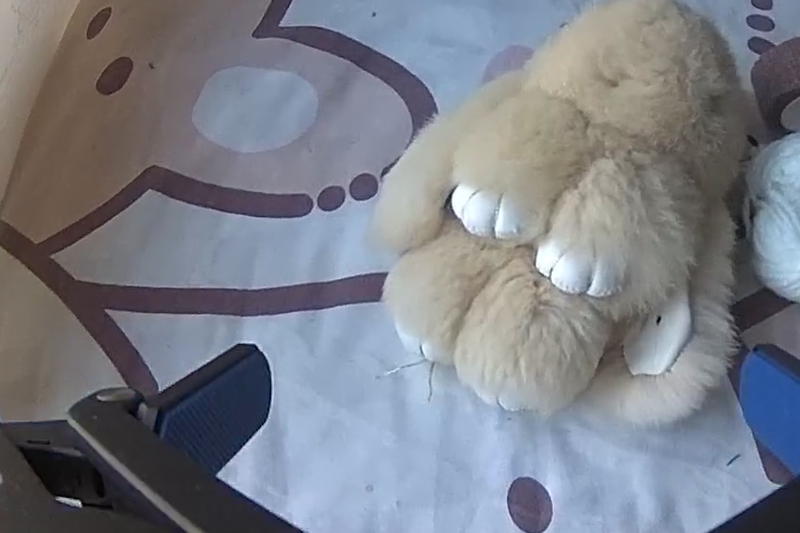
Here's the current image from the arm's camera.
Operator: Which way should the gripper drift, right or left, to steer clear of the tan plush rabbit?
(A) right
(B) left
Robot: (B)
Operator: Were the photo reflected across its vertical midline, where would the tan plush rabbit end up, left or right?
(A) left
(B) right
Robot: (A)
